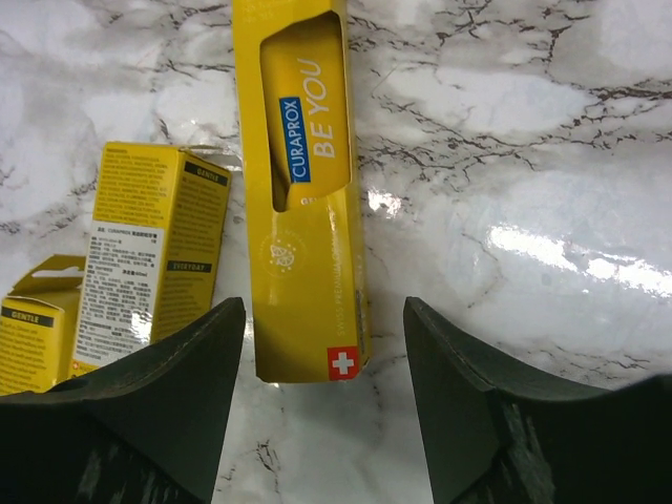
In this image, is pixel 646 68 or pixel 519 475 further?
pixel 646 68

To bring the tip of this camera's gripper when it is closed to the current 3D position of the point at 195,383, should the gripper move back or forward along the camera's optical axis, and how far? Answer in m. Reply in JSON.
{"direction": "back", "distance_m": 0.047}

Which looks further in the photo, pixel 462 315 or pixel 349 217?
pixel 462 315

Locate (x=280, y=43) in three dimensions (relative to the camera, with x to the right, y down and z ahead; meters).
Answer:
(-0.020, -0.072, 0.139)

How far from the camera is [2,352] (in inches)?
6.31

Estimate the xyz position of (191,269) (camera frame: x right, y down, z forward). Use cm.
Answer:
(-5.9, 0.6, 16.5)

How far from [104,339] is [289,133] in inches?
4.02

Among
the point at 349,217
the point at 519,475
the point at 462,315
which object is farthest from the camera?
the point at 462,315

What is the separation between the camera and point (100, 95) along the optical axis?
19.9 cm

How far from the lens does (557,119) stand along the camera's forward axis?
153 mm

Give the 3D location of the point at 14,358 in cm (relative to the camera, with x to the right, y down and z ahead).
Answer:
(-12.6, 4.1, 15.8)

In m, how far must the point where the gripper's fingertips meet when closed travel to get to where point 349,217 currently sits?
0.035

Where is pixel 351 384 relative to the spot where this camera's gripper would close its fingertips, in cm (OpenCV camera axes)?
(1.1, 3.3, 1.8)

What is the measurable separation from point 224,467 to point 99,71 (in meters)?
0.196

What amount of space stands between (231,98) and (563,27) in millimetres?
137

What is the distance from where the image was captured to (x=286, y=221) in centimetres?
13.8

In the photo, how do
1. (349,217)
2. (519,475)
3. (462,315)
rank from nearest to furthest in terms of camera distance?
(519,475) < (349,217) < (462,315)

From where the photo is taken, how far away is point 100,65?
0.200m

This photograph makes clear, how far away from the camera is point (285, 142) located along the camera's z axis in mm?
140

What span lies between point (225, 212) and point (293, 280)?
0.205ft

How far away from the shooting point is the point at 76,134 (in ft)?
0.663

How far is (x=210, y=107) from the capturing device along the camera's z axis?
7.30 inches

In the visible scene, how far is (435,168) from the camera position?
16.2cm

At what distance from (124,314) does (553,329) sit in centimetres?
15.8

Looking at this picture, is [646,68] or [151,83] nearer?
[646,68]

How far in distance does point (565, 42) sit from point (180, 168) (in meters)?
0.151

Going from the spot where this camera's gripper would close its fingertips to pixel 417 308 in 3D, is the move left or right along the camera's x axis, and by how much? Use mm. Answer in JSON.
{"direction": "right", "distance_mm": 31}
